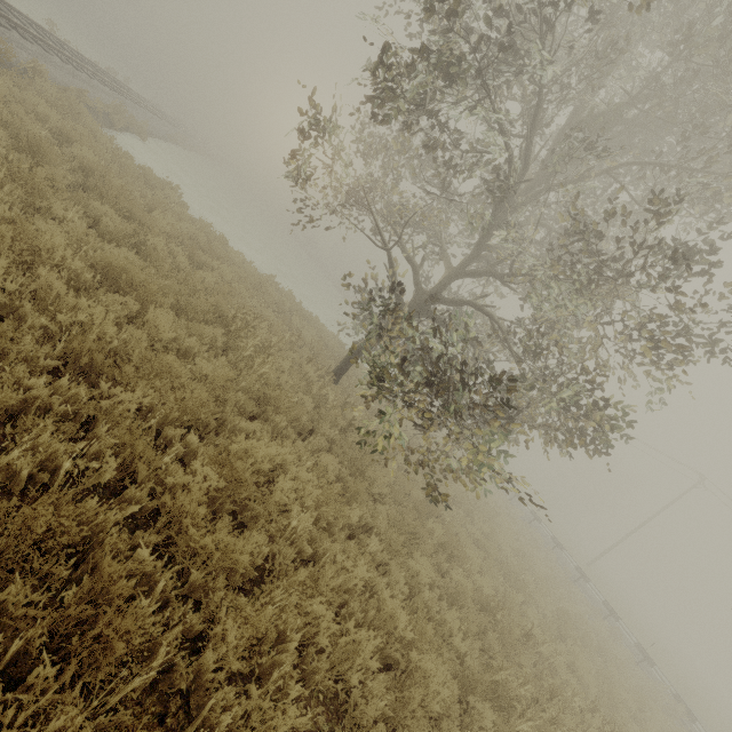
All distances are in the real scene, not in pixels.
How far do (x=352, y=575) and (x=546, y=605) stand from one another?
1107 cm

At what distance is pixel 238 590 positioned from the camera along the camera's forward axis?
3854 mm

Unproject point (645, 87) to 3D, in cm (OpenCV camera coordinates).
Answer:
(692, -690, 906)

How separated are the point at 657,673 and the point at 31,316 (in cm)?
2618

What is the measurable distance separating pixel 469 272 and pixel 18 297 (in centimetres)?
947

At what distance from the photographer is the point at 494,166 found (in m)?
7.86

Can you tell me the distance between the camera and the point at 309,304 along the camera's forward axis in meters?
24.5

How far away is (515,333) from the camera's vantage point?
912cm

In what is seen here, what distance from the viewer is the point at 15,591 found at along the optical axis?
89.4 inches

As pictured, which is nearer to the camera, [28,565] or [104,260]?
[28,565]

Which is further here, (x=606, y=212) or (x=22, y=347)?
(x=606, y=212)

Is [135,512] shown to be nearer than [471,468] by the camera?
Yes

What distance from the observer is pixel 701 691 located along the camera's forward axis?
29156 millimetres

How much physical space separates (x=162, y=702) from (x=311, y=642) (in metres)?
1.64

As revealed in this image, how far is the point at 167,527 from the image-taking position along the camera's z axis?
138 inches

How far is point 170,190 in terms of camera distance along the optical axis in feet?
42.2

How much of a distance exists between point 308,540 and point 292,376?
4.66 metres

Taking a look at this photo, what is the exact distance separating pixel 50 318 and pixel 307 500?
13.0 feet

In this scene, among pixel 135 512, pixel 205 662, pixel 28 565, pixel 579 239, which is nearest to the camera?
pixel 28 565

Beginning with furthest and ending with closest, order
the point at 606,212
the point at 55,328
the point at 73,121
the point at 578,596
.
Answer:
the point at 578,596 → the point at 73,121 → the point at 606,212 → the point at 55,328

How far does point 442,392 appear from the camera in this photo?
6246 mm
